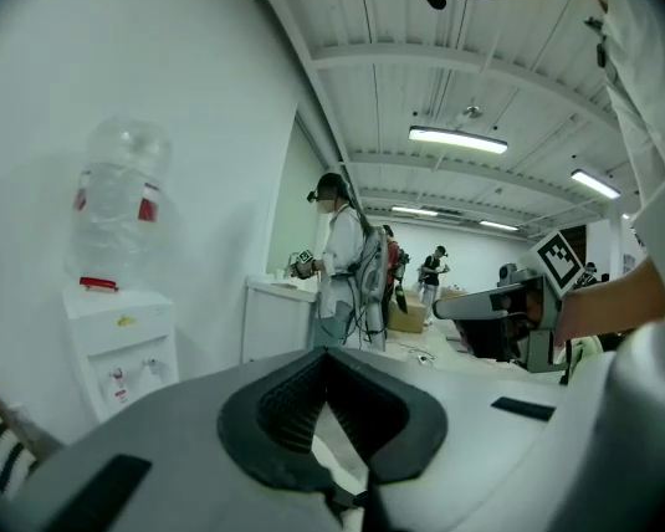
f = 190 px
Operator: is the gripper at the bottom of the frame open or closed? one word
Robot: Open
Operator: The spot at pixel [464, 236] vs the spot at pixel [333, 112]: how much deeper into the scene is the first (centimetres)? Roughly is fine. Reply in plain English.
Robot: Seen from the camera, the spot at pixel [464, 236] lies further off than the spot at pixel [333, 112] by about 258 centimetres.
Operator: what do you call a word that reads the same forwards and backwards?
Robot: A palindrome
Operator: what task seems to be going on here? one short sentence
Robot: People wearing head gear and backpacks seem to be recording demos with hand-held grippers.
Operator: Could you check if the standing person seen at [341, 262] is closer to the camera than 56 centimetres? Yes or no?
Robot: No.
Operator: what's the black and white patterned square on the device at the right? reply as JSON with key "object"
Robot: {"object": "fiducial marker"}
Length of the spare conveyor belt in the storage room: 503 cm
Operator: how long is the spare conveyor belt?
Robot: 503 cm
